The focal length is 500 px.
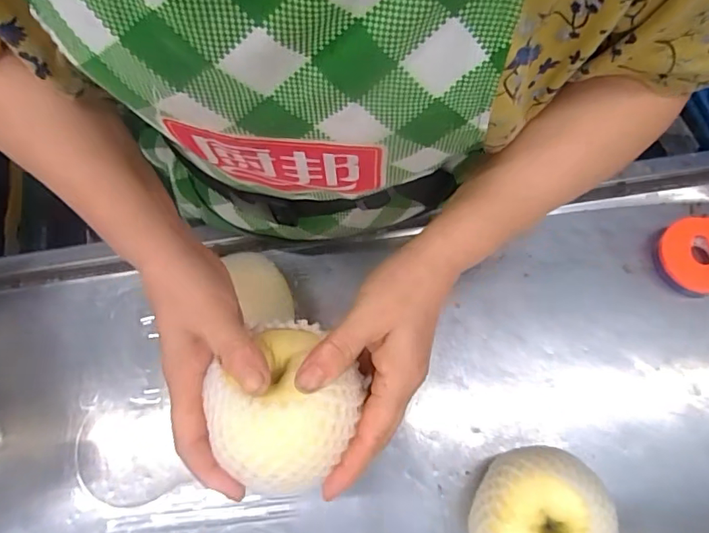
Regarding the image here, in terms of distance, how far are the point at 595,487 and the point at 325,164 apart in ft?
0.945

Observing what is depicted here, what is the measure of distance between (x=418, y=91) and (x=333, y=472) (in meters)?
0.210

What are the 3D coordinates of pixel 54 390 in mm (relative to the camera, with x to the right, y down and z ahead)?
(-282, 116, 493)

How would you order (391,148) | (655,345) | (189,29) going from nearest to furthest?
(189,29) < (391,148) < (655,345)

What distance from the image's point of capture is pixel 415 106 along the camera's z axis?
9.60 inches

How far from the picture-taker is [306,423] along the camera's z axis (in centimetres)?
26.5

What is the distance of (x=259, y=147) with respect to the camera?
0.941 feet

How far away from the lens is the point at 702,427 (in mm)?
440

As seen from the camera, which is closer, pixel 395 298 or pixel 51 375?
pixel 395 298

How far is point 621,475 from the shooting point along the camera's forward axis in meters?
0.433

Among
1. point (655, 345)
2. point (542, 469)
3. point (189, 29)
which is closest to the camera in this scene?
point (189, 29)

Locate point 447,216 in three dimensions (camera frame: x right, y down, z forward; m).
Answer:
(0.057, -0.031, 0.303)

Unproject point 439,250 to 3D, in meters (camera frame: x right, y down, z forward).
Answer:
(0.051, -0.010, 0.296)

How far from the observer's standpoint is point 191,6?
0.197 meters

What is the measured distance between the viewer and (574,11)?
232 millimetres

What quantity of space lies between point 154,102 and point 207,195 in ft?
0.681

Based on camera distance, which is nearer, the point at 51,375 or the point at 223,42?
the point at 223,42

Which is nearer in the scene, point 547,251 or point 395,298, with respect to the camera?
point 395,298

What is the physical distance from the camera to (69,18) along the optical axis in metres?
0.223

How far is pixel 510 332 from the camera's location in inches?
18.86

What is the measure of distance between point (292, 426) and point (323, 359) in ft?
0.121

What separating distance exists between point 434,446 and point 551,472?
0.367 feet

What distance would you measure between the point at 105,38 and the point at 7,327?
38.7 cm
